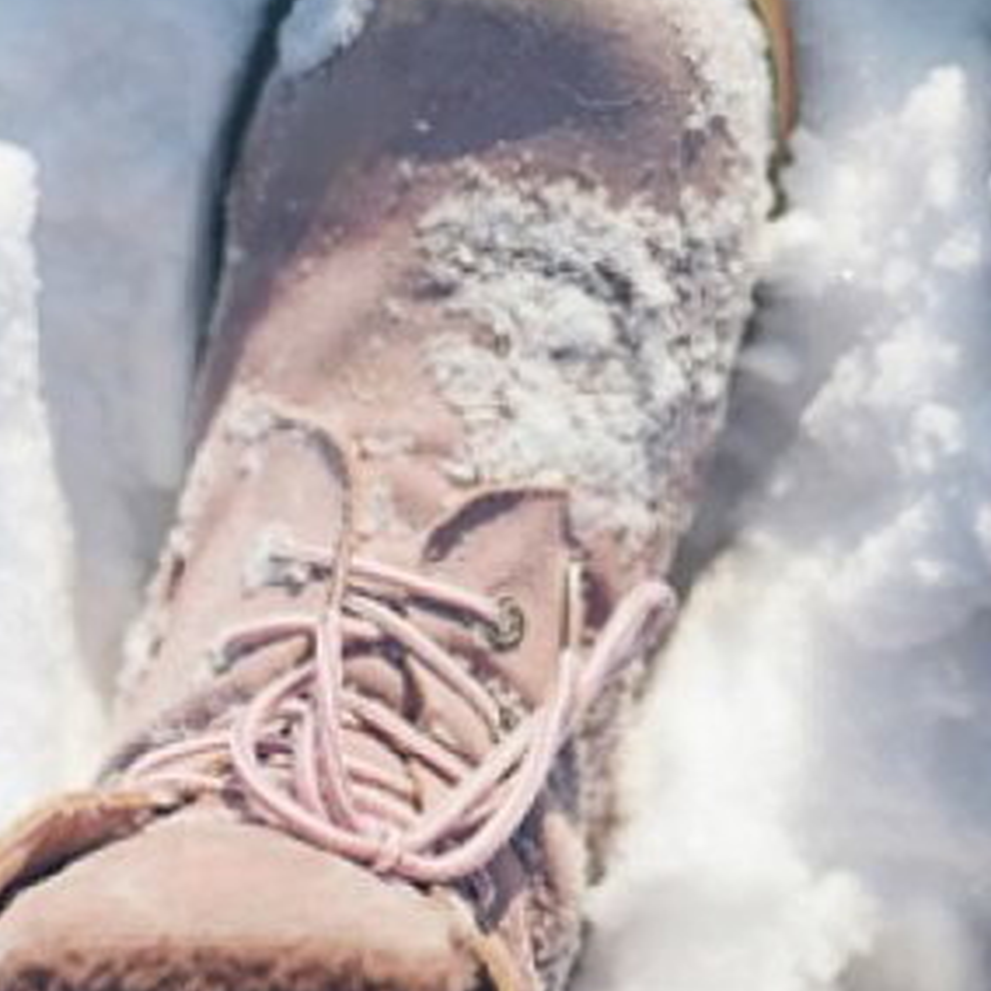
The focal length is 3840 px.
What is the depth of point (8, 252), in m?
0.674
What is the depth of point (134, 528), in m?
0.716
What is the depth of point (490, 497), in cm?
67.3
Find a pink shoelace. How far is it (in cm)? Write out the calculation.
Position in the image: (375, 738)
Edges: (123, 772), (668, 619)
Apparent span = √((668 - 123)² + (772 - 619)²) = 566 px
Real span ≈ 9.5 cm
Distance = focal length × real span / apparent span = 3840 × 9.5 / 566 = 64.5 cm
